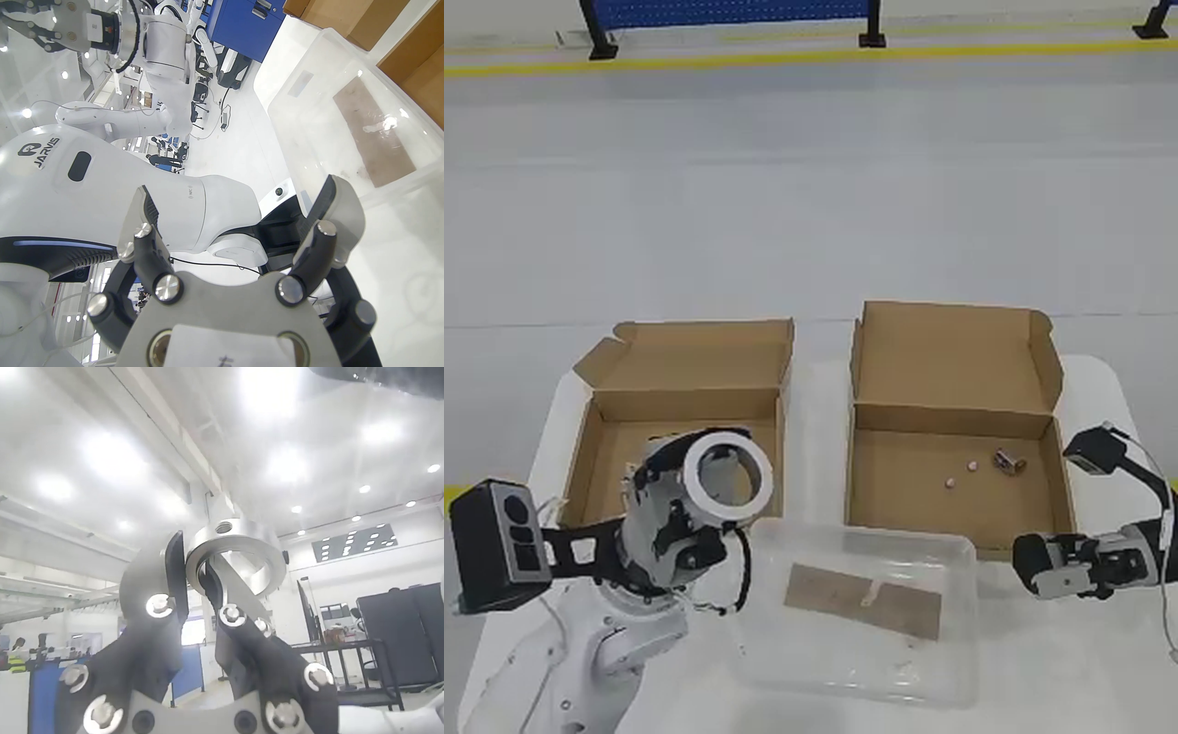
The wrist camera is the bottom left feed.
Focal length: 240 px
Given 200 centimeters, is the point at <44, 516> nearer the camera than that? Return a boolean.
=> False
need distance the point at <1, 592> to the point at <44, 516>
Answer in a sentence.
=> The real-world distance between the point at <1, 592> and the point at <44, 516> is approximately 1.982 meters.
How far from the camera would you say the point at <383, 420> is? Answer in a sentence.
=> The distance between the lens and the point at <383, 420> is 5.119 meters.
